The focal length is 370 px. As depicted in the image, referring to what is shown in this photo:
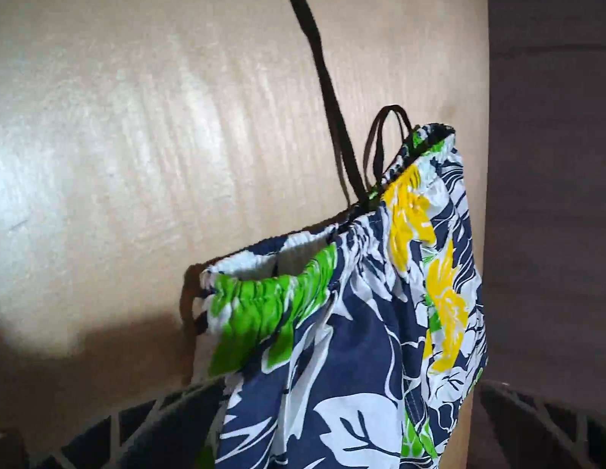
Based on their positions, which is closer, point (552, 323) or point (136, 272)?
point (136, 272)

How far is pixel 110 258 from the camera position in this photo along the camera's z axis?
5.29 inches

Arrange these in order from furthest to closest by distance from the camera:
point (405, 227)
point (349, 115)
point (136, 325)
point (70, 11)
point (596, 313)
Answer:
1. point (596, 313)
2. point (405, 227)
3. point (349, 115)
4. point (136, 325)
5. point (70, 11)

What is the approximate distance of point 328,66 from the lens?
0.714 ft

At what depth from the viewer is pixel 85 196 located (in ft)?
0.415

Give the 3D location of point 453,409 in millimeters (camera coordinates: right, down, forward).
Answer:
(212, 248, 473)

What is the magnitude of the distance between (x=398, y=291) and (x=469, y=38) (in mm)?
331

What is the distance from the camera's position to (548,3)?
77.4 centimetres

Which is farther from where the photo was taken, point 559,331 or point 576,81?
point 559,331

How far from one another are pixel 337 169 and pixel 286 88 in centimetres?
5.9

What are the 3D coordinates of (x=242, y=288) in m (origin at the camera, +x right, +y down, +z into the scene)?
(-0.024, 0.020, 0.143)

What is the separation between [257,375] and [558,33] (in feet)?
3.428

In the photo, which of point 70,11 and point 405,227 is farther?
point 405,227

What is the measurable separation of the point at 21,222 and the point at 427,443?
1.193ft

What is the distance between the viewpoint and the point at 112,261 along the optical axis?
135 millimetres

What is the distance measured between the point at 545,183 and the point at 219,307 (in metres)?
1.032

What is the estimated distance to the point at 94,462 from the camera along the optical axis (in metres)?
0.067

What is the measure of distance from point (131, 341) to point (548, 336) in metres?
1.206

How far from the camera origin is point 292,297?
154 millimetres

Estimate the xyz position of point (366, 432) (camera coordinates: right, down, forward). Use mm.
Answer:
(39, 128, 220)

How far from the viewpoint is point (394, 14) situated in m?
0.268

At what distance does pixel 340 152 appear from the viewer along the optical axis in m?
0.233

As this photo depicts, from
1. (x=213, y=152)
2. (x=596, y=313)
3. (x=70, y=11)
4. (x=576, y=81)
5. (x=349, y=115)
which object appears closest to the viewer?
(x=70, y=11)
